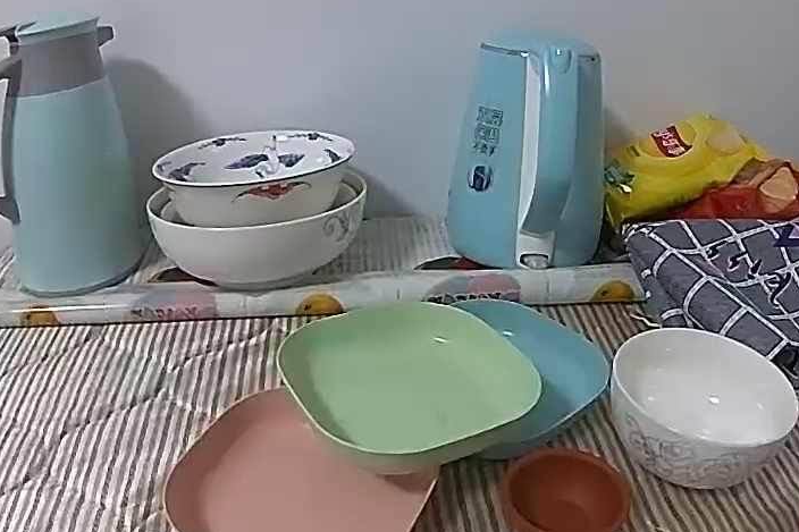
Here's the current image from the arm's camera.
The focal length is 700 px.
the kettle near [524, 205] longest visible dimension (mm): 197
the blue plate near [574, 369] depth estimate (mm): 488
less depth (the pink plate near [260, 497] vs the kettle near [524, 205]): pink plate
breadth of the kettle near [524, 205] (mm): 125
